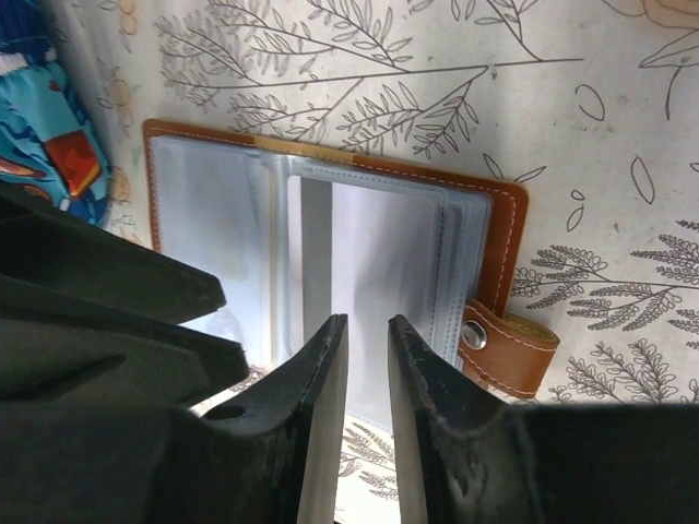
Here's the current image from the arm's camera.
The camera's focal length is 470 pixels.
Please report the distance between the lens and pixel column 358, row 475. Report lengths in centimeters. about 21.1 centimeters
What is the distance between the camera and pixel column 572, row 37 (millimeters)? about 119 millimeters
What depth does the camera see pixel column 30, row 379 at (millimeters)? about 118 millimeters
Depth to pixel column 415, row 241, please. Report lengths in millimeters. about 146 millimeters
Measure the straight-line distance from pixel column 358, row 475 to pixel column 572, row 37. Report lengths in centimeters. about 18.8 centimeters
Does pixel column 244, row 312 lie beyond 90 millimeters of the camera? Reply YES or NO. YES
